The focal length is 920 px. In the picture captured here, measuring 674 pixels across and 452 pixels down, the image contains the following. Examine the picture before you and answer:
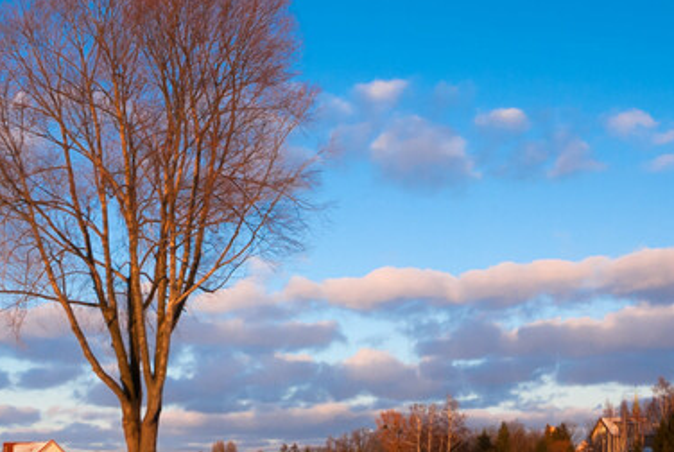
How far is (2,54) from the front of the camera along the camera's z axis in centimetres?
1734

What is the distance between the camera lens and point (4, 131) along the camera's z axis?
56.6 feet

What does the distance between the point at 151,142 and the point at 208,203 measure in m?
1.55

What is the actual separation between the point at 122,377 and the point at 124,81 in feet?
18.0

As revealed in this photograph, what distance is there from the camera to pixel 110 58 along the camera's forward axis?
57.1 ft

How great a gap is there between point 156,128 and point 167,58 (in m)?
1.32

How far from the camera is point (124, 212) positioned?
17.3 metres

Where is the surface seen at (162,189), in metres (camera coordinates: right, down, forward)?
(-3.22, -0.68, 17.32)

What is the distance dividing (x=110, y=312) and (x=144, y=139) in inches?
130

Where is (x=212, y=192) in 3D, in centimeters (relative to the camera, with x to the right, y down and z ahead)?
(-234, -63, 1763)

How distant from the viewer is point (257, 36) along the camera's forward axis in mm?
17928

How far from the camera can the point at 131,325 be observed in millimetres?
17376

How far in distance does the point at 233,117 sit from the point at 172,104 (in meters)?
1.15

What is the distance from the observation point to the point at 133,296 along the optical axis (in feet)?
56.7

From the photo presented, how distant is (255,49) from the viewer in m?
18.0

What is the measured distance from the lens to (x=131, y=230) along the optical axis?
1716 centimetres

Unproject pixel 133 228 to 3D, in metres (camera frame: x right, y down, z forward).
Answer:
(-3.71, 0.05, 17.16)

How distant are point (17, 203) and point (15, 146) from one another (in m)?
1.06
